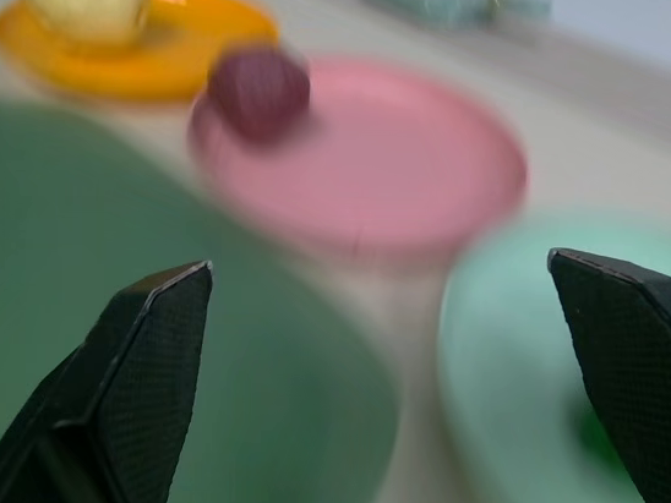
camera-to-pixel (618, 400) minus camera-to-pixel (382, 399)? -10.2cm
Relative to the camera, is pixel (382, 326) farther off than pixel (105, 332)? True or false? True
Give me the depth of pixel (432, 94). 36.7cm
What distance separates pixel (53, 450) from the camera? 5.6cm
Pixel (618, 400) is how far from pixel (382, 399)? 11.0cm
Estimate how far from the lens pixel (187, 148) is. 28.4cm
